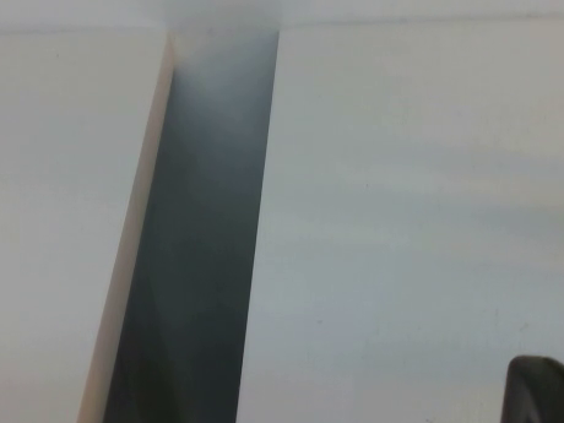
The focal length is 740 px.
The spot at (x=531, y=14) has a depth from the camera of 584 millimeters.
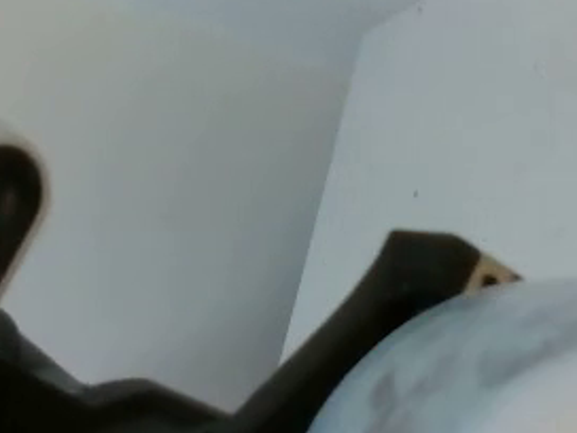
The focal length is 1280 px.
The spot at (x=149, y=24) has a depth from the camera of 1409 millimeters.
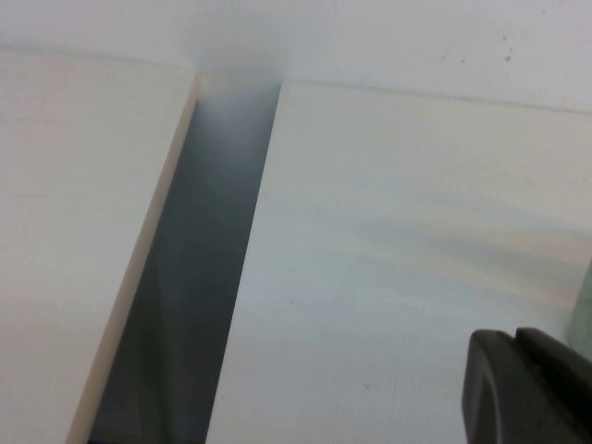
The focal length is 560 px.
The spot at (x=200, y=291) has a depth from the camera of 783 millimeters.
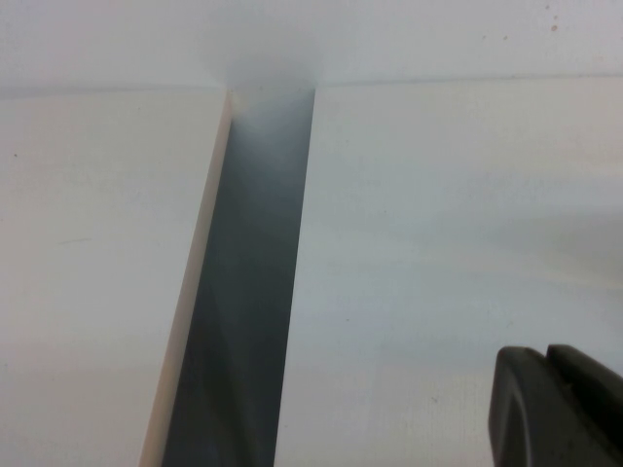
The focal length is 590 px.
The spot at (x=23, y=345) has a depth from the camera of 370 millimeters.
